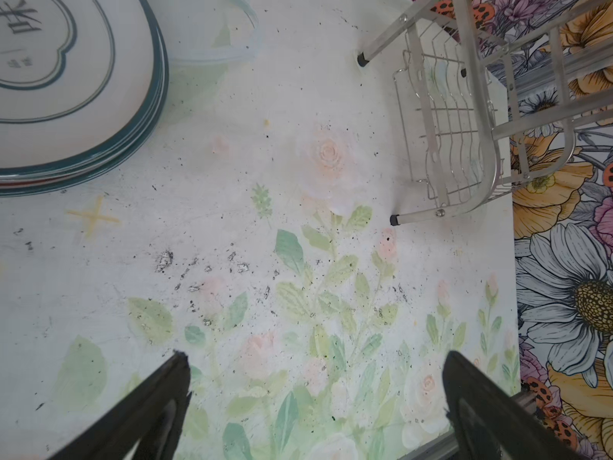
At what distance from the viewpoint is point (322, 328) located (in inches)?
12.25

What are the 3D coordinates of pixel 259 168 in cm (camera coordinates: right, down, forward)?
(-5.0, -6.3, 28.3)

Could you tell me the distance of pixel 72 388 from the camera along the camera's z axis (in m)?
0.200

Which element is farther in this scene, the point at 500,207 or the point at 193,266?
the point at 500,207

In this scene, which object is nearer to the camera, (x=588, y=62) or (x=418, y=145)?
(x=418, y=145)

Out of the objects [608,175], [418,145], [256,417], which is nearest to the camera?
[256,417]

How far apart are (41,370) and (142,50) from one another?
0.740 feet

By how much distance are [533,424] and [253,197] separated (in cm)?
25.4

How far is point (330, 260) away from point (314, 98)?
0.639 feet

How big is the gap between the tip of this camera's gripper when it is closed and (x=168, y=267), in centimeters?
18.7

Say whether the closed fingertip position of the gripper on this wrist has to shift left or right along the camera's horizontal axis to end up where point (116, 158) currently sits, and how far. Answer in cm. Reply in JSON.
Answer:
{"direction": "left", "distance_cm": 14.0}

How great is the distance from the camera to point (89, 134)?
177mm

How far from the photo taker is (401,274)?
39.1 cm

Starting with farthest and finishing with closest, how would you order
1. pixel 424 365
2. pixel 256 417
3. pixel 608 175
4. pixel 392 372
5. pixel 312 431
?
pixel 608 175 > pixel 424 365 > pixel 392 372 > pixel 312 431 > pixel 256 417

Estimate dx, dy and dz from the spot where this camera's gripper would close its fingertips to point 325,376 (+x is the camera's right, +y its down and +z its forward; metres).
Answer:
(0.019, 0.114, 0.215)

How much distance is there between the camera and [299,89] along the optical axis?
0.315 m

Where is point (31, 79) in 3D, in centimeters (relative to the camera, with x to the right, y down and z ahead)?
(-17.4, -9.0, 16.9)

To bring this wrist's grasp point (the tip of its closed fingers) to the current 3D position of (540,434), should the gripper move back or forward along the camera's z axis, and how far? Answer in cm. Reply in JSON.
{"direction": "back", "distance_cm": 3.6}

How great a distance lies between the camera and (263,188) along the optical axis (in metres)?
0.283

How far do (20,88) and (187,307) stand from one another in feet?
0.588

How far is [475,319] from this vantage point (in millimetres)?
496

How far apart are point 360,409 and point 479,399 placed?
309 millimetres

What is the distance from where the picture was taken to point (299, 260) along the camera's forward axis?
0.300 meters

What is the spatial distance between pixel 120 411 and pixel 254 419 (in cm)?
23.6

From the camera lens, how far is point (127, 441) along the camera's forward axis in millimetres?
67

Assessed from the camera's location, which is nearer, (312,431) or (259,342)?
(259,342)

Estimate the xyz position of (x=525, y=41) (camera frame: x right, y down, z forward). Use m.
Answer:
(0.399, -0.320, 0.441)
